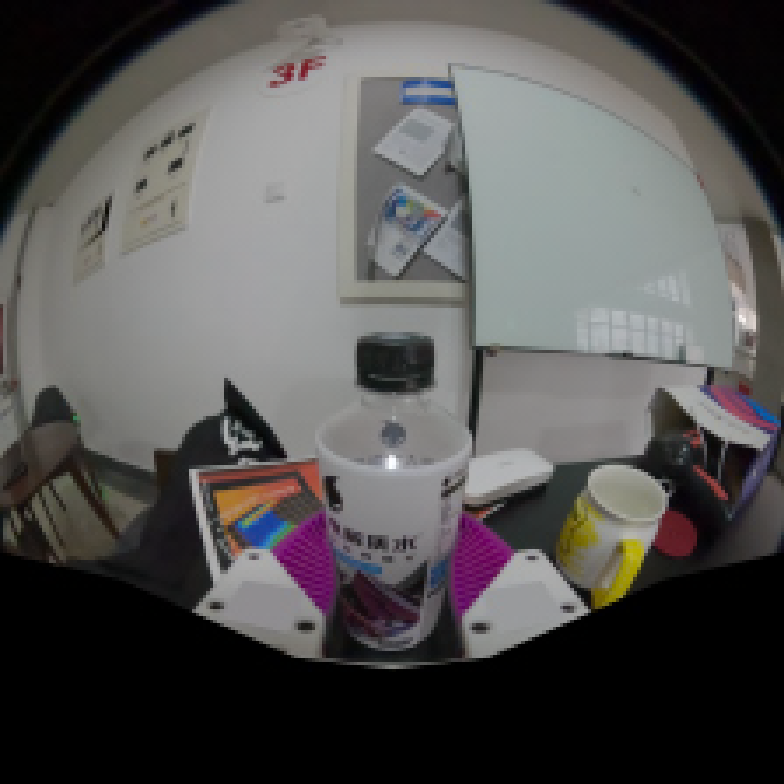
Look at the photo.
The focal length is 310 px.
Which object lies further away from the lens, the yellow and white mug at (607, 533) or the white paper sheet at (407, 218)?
the white paper sheet
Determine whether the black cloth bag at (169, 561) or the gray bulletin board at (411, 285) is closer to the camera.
the black cloth bag
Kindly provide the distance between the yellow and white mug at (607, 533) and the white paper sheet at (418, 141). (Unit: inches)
47.3 inches
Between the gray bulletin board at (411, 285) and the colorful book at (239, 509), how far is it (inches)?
35.2 inches
